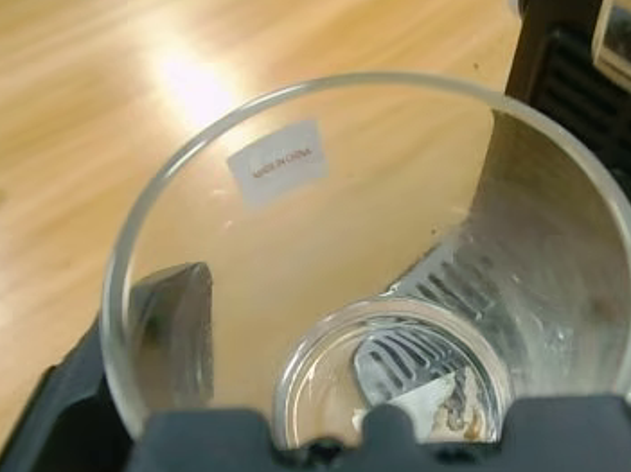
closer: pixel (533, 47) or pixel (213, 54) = pixel (533, 47)
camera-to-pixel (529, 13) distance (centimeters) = 12.3
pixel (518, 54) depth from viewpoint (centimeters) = 13.3
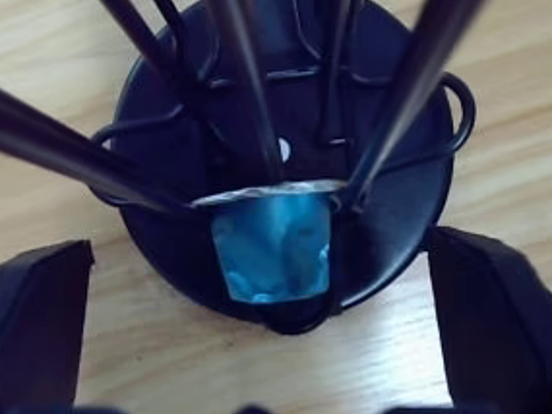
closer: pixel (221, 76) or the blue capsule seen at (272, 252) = blue capsule seen at (272, 252)
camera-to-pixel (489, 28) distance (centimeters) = 19.5
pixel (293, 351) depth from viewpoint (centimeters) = 18.9
